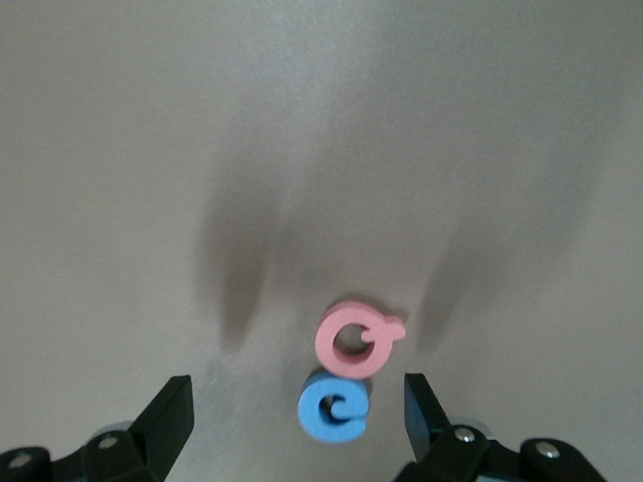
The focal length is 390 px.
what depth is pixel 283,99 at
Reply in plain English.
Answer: The distance between the lens and pixel 283,99 is 15.7 cm.
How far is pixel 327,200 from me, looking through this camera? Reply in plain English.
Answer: Pixel 327,200 is at a depth of 16.4 cm.
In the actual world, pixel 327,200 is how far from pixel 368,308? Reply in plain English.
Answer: The distance of pixel 327,200 from pixel 368,308 is about 4.9 cm.
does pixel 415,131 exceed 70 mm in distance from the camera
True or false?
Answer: True.
